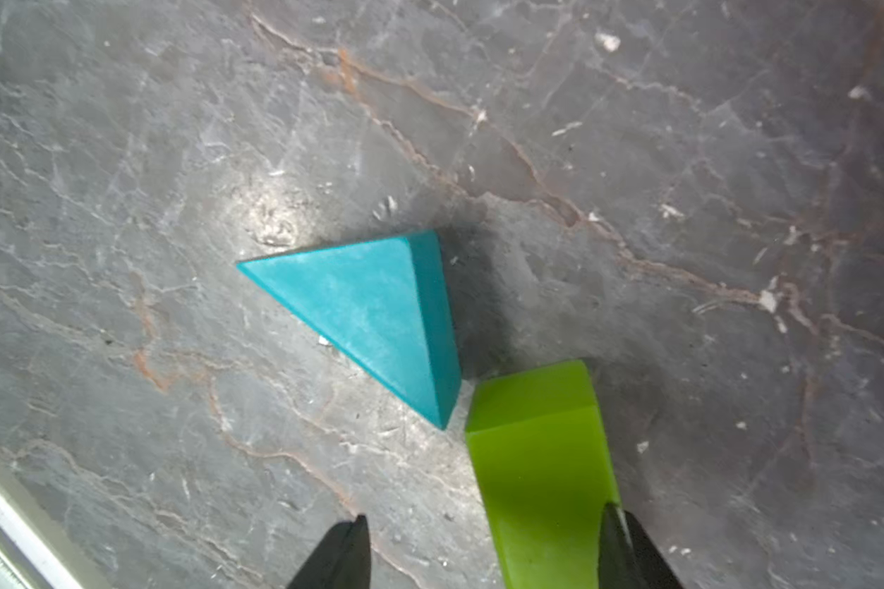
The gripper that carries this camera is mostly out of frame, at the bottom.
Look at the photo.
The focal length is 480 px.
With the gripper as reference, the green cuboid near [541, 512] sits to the right.
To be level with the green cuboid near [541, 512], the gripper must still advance 0.4 in.
